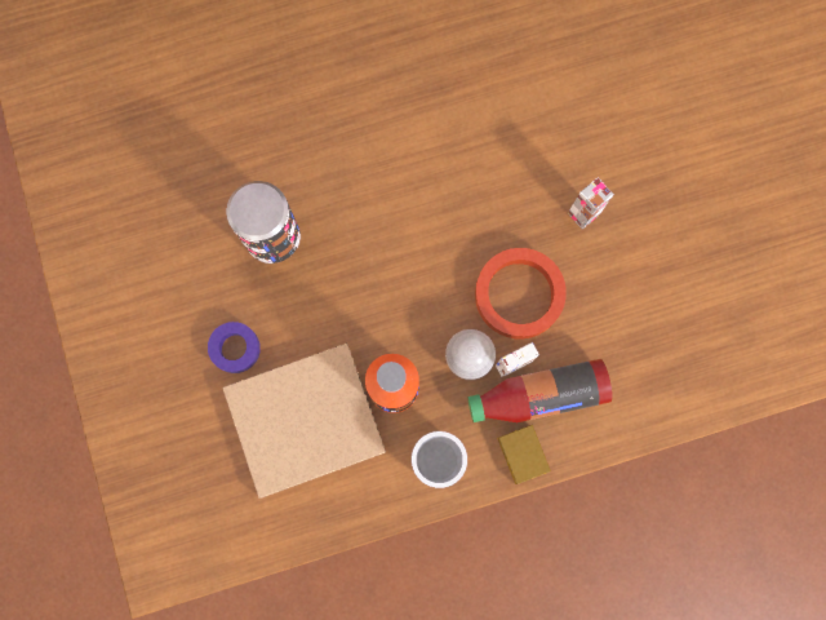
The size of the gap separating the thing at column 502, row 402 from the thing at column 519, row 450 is 0.5 cm.
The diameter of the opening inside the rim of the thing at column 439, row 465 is 5.0 cm.
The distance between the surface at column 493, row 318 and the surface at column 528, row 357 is 7.9 cm.
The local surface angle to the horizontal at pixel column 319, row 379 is 0 deg.
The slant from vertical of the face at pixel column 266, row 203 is 90 deg.
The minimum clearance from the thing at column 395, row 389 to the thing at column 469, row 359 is 3.8 cm.
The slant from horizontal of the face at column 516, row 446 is 0 deg.
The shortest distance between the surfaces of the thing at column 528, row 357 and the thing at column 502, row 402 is 0.5 cm.
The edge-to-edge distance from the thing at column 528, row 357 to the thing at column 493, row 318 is 1.4 cm.
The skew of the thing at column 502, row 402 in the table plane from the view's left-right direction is 12 deg.
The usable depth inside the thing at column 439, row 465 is 7.3 cm.
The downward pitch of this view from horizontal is 80 deg.
